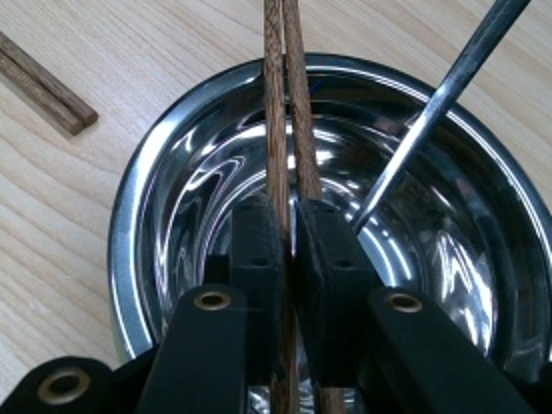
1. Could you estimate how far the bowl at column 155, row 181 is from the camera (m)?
Maybe 0.121 m.
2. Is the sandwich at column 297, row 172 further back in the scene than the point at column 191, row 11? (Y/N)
I can't answer that: there isn't a sandwich in the photo.
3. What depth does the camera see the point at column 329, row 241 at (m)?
About 0.085 m from the camera.
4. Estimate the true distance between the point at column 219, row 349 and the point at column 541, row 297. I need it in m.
0.119 m
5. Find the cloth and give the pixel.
The camera can't see the cloth from here.
